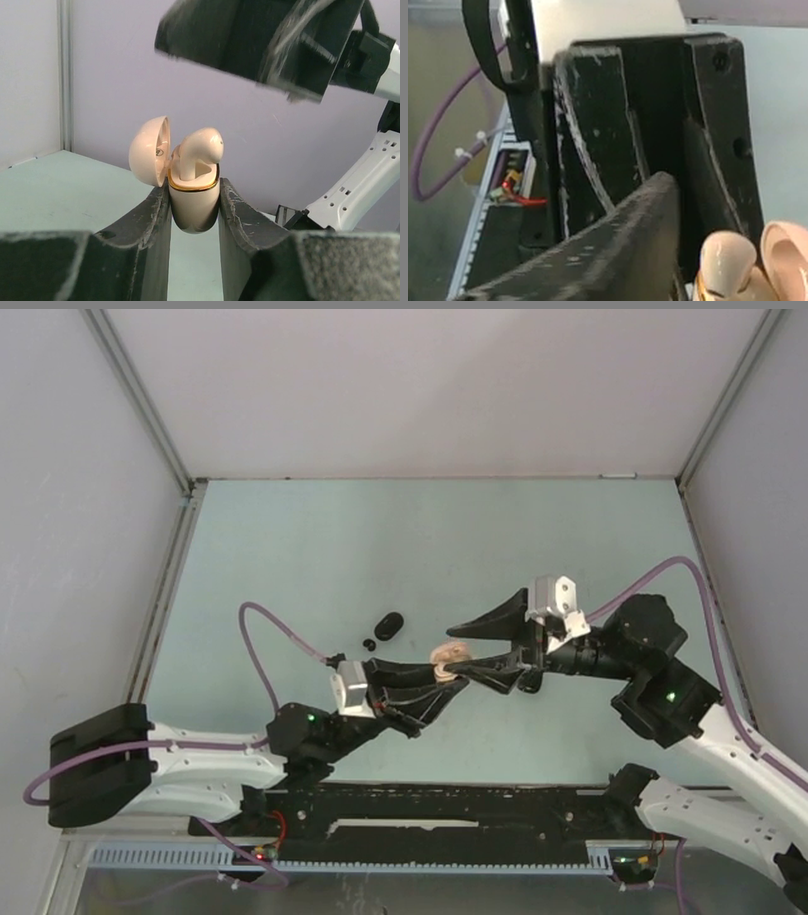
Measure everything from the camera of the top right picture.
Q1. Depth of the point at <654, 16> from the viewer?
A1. 23.8 centimeters

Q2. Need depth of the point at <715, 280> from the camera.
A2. 16.9 centimeters

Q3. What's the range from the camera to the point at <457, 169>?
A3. 64.6 centimeters

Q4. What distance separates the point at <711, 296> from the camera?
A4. 17.3 centimeters

